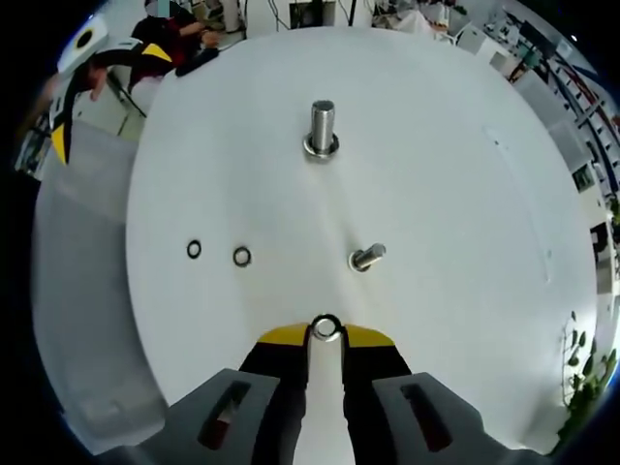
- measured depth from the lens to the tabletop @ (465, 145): 8.6 inches.
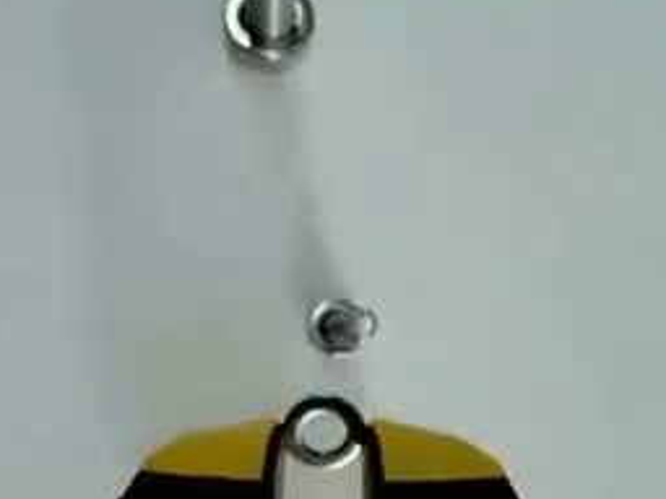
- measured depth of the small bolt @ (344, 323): 7.8 inches.
